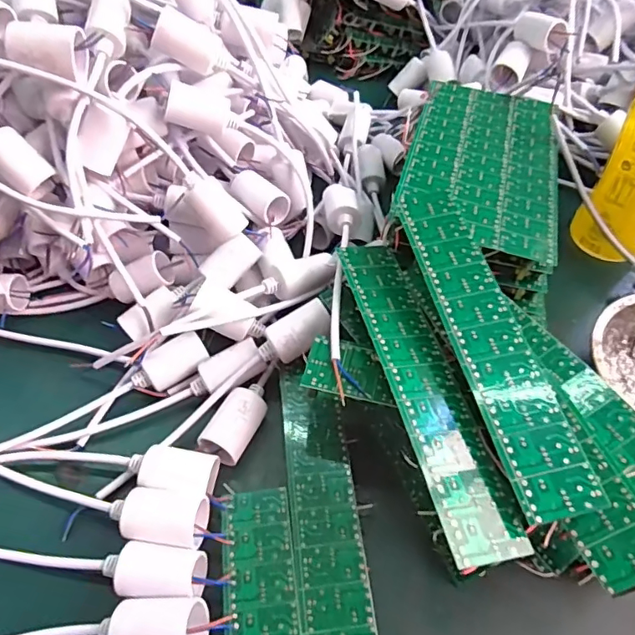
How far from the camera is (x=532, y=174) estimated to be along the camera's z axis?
14.96 inches

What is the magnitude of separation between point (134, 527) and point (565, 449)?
0.23 metres

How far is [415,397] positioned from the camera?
264mm

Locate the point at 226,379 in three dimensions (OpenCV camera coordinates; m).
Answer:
(-0.062, 0.042, 0.340)

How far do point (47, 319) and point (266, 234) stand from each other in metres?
0.19

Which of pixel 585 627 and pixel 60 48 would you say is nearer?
pixel 585 627

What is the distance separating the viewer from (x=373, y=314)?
30.0 cm

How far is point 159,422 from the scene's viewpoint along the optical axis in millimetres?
352

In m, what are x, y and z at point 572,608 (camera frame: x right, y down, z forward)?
(0.141, 0.161, 0.278)

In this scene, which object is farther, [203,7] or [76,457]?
[203,7]

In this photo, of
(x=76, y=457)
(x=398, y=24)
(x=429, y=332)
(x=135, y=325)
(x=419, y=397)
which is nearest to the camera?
(x=419, y=397)

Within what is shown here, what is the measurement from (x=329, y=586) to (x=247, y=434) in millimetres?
103

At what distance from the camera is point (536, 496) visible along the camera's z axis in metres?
0.23

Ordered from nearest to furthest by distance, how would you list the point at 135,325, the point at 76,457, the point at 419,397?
the point at 419,397
the point at 76,457
the point at 135,325

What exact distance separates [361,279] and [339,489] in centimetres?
12.9

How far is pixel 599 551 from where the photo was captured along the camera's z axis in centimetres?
23.0

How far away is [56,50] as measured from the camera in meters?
0.32

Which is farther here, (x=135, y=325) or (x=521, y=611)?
(x=135, y=325)

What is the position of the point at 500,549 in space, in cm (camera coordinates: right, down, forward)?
(8.0, 10.1, 22.0)

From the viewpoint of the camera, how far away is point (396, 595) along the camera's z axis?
0.29 meters

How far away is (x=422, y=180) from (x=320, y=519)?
0.24 metres

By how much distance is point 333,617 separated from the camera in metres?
0.26

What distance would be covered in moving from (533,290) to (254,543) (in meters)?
0.25
